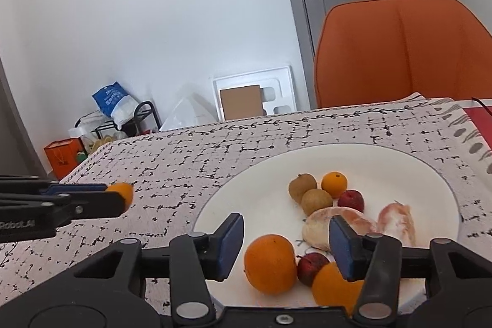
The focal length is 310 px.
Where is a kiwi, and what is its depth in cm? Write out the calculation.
Location: (304, 182)
Opposite edges: (291, 196), (312, 176)
Span in the image = √((312 - 291)² + (196 - 176)²) = 29 px
Physical span ≈ 2.7 cm
Distance = focal length · physical span / span in the image = 310 · 2.7 / 29 = 28.9 cm
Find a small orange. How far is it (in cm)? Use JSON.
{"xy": [270, 263], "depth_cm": 19.3}
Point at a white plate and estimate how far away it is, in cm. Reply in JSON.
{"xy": [385, 174], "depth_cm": 27.5}
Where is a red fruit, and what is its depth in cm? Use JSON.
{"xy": [309, 265], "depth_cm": 20.0}
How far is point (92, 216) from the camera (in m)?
0.178
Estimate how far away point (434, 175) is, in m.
0.235
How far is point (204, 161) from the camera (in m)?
0.417
